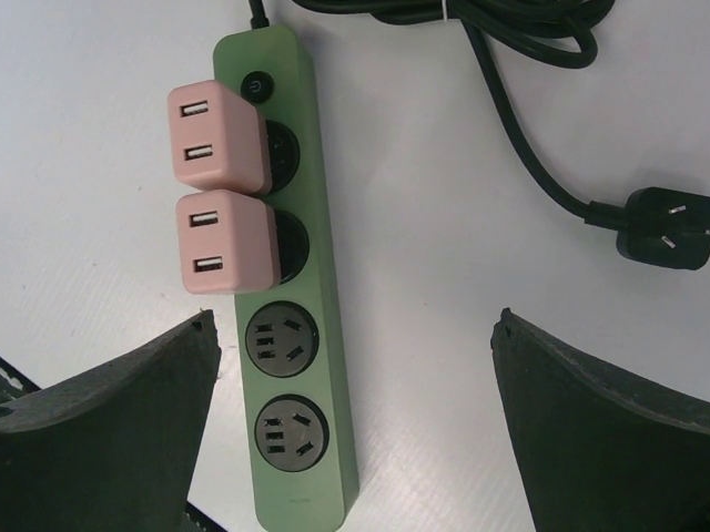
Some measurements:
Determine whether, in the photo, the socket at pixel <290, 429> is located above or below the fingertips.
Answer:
The socket at pixel <290, 429> appears below the fingertips in the photo.
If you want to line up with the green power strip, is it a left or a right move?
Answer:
My answer: left.
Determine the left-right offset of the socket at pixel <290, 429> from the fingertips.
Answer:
Estimate: 3.2 centimetres left.
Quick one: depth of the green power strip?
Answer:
Estimated at 22.4 centimetres.
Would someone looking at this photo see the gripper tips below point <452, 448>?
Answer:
No.
